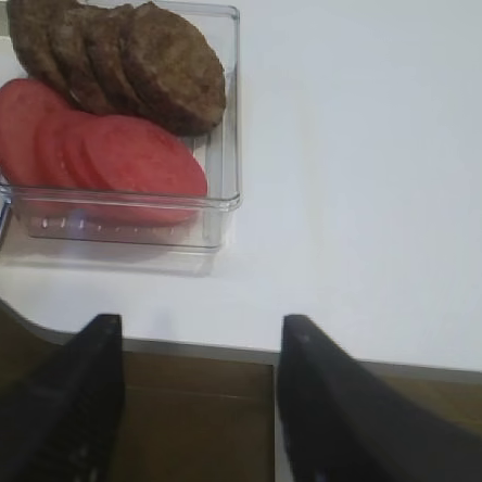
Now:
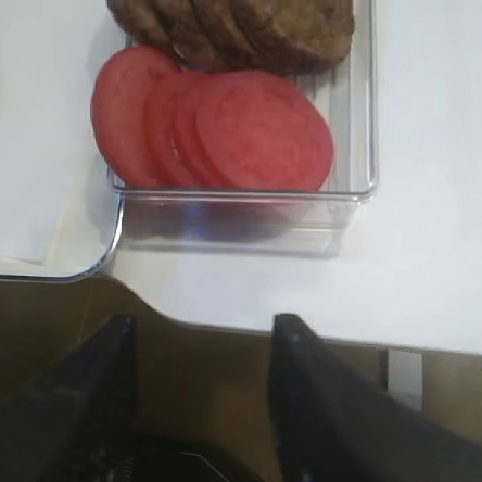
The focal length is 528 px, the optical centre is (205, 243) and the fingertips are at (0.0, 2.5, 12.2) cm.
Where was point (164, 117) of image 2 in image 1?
[55, 138]
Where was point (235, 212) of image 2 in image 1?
[116, 231]
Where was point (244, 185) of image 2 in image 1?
[125, 190]
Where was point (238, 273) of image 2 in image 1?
[116, 287]
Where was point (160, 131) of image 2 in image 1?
[49, 148]
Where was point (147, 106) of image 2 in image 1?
[39, 128]
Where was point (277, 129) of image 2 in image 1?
[158, 163]
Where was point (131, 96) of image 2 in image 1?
[25, 116]
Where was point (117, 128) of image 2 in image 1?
[9, 136]
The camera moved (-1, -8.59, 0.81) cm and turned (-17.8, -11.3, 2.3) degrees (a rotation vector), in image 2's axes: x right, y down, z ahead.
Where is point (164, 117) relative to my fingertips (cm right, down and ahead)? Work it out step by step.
Same point in image 1: (55, 138)
Lens distortion: small
With the camera's turn undone = (55, 138) rotated by (17.8, 11.3, -2.3) degrees = (145, -38)
Shift in y = -38 − 117 = -155 px
Pixels from centre = -38 − 243 = -281 px
Depth = (focal length × move down − pixels from centre × move ahead) ÷ shift = (528 × (-8.59) − (-281) × 0.81) ÷ (-155) = (-4535.52 − (-227.61)) ÷ (-155) = -4307.91 ÷ (-155) = 27.8 cm
Right of the camera = (x − centre x) × depth ÷ focal length = (164 − 205) × 27.8 ÷ 528 = -2.2 cm
Down from the camera = (y − centre y) × depth ÷ focal length = (117 − 243) × 27.8 ÷ 528 = -6.6 cm
Offset = (right, down, depth) − fingertips = (-2.2, -6.6, 27.8) − (0.0, 2.5, 12.2) = (-2.2, -9.1, 15.6) cm
Between the fingers? no
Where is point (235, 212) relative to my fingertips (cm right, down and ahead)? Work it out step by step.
Same point in image 1: (116, 231)
Lens distortion: small
With the camera's turn undone = (116, 231) rotated by (17.8, 11.3, -2.3) degrees = (216, 63)
Shift in y = 63 − 212 = -149 px
Pixels from centre = 63 − 243 = -180 px
Depth = (focal length × move down − pixels from centre × move ahead) ÷ shift = (528 × (-8.59) − (-180) × 0.81) ÷ (-149) = (-4535.52 − (-145.8)) ÷ (-149) = -4389.72 ÷ (-149) = 29.5 cm
Right of the camera = (x − centre x) × depth ÷ focal length = (235 − 205) × 29.5 ÷ 528 = 1.7 cm
Down from the camera = (y − centre y) × depth ÷ focal length = (212 − 243) × 29.5 ÷ 528 = -1.7 cm
Offset = (right, down, depth) − fingertips = (1.7, -1.7, 29.5) − (0.0, 2.5, 12.2) = (1.7, -4.2, 17.3) cm
Between the fingers? no
